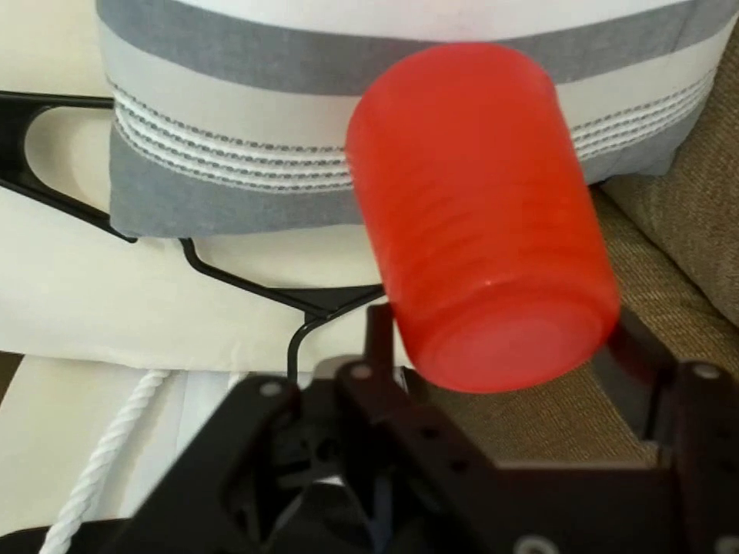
### Can you see whether the point at x=19, y=175 or the point at x=416, y=241 is farther from the camera?
the point at x=19, y=175

### Can you see whether the point at x=446, y=449 or the point at x=108, y=365 is farther from the camera?
the point at x=108, y=365

### Can you see whether the point at x=375, y=322 or the point at x=319, y=35 is farther from the camera?
the point at x=319, y=35

